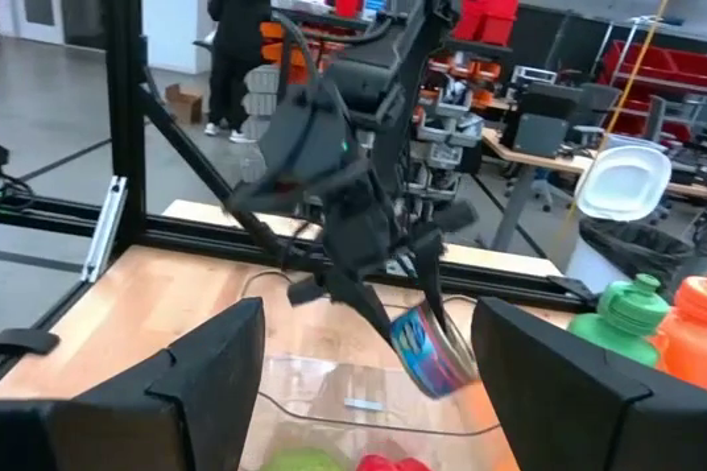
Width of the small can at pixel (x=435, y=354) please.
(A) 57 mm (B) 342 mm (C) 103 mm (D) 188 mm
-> (A) 57 mm
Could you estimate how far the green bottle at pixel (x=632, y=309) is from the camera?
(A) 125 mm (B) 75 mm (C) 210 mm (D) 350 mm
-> (D) 350 mm
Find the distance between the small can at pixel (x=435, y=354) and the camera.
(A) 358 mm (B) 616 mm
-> (A) 358 mm
